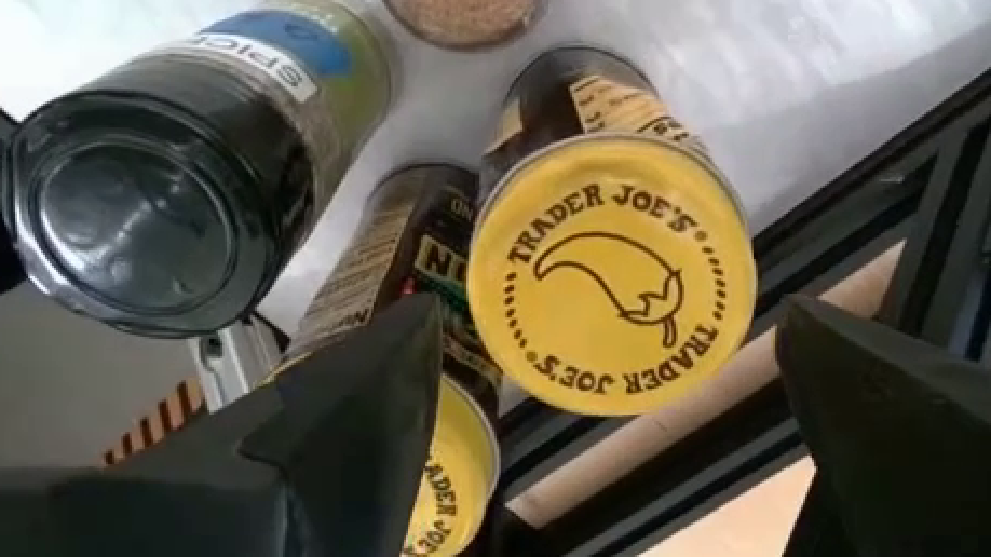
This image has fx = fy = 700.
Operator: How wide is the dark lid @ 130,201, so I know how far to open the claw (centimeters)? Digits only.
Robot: 3.9
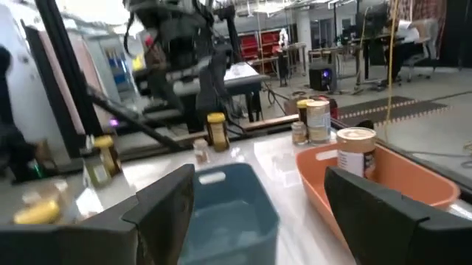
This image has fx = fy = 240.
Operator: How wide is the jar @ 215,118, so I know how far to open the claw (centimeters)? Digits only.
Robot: 5.5
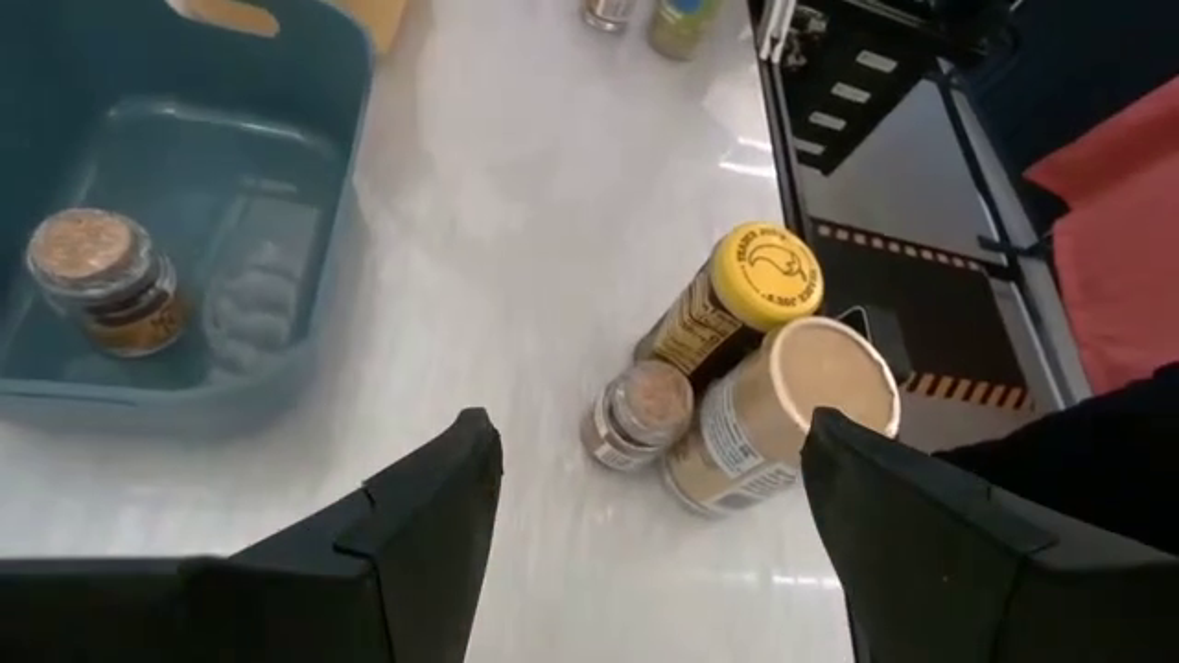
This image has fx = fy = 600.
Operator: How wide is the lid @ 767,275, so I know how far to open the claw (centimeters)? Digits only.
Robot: 4.5
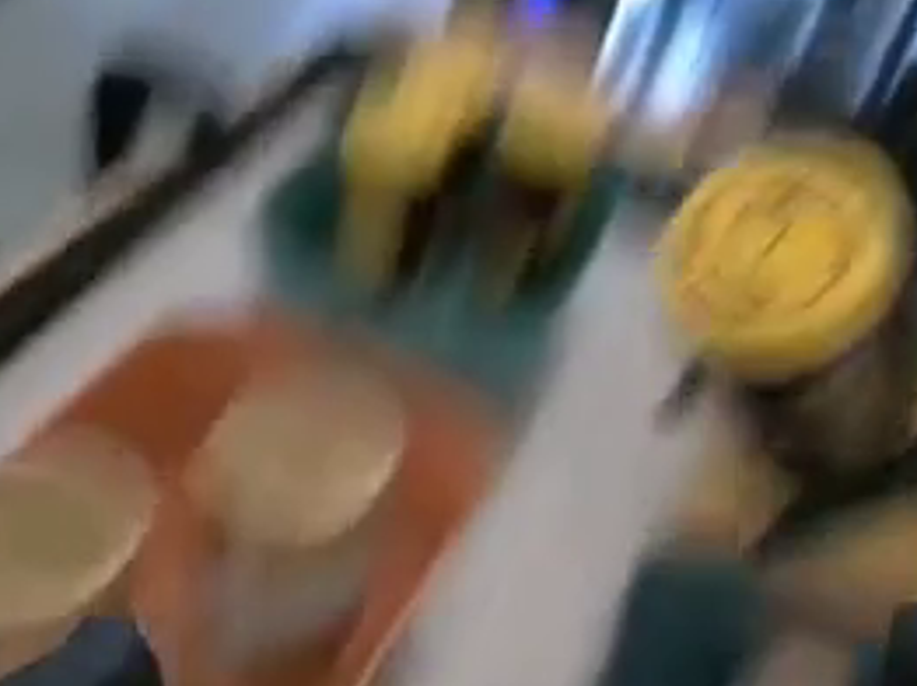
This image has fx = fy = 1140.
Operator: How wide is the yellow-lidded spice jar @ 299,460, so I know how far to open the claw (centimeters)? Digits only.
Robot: 6.2
